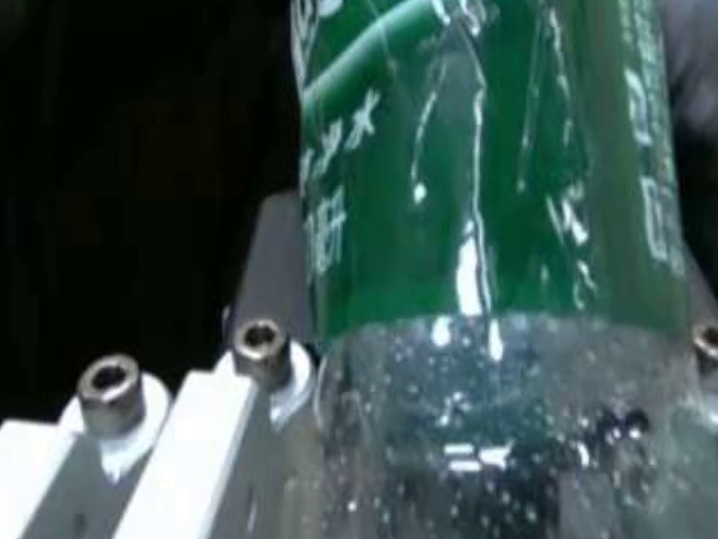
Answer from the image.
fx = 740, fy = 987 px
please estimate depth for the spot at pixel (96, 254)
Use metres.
0.294
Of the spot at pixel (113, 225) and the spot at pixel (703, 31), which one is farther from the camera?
spot at pixel (703, 31)
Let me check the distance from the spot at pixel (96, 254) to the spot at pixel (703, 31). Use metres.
0.421
